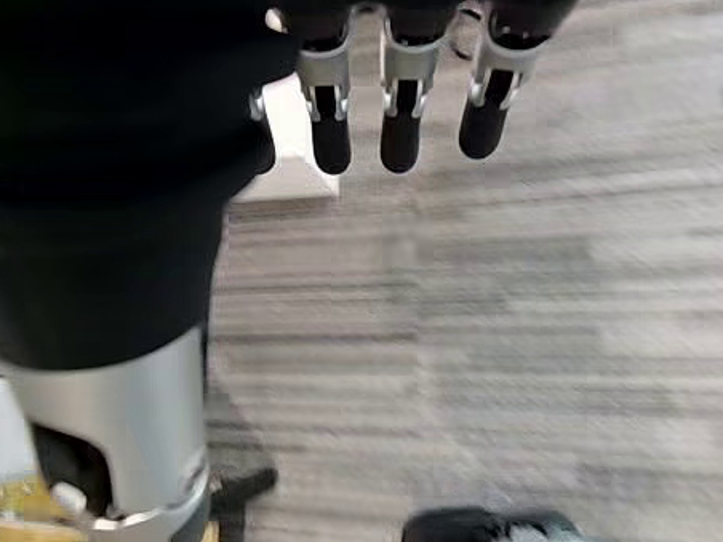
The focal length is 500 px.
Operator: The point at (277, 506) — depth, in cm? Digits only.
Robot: 63.1
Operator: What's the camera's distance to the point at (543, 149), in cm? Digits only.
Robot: 65.8
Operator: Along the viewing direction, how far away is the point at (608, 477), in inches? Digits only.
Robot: 22.9
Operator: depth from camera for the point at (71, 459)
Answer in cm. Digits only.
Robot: 6.2
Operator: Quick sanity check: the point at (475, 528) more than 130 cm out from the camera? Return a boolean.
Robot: False
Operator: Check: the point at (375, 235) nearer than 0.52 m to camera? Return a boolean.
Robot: False
